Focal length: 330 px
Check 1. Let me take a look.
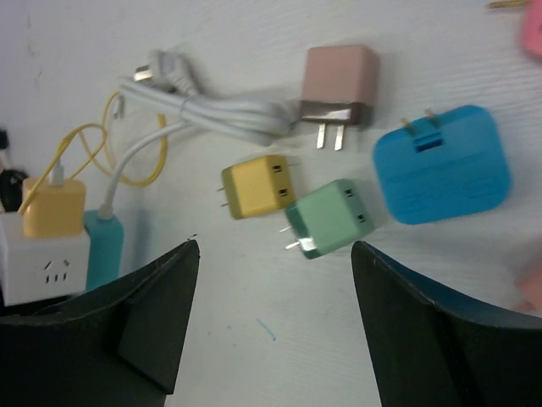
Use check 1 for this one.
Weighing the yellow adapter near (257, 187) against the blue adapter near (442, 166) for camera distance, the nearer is the blue adapter.
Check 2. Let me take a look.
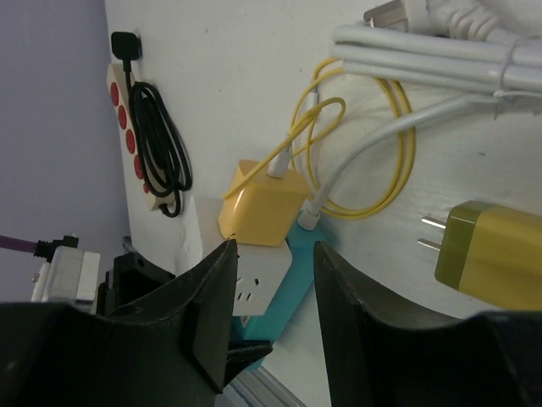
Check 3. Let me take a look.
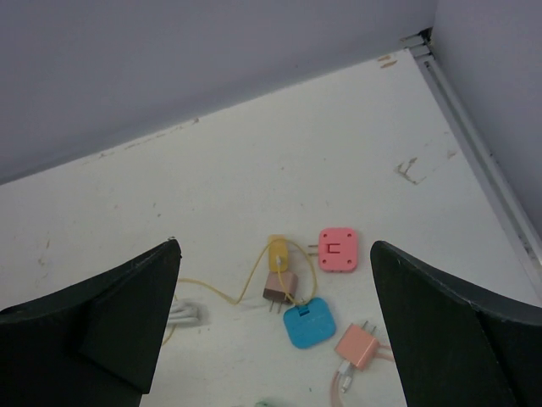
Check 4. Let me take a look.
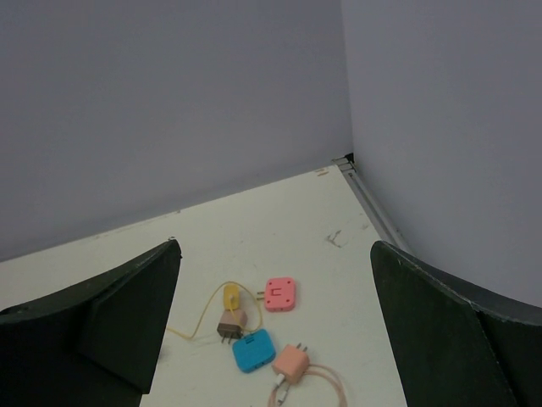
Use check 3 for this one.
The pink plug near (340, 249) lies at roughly 19.2 in from the camera.
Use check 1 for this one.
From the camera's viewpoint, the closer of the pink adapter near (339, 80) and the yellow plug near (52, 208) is the pink adapter.
